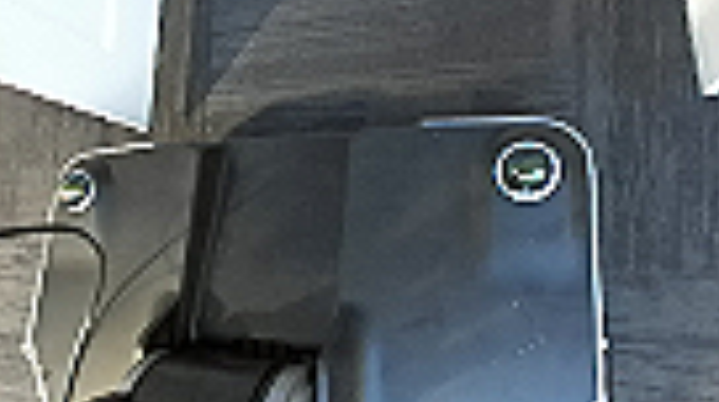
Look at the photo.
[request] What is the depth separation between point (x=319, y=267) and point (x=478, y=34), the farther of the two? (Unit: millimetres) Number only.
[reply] 227
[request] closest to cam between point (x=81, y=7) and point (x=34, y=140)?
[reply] point (x=81, y=7)
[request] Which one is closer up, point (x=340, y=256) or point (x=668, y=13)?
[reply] point (x=340, y=256)
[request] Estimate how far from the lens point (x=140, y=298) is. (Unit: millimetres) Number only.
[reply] 532
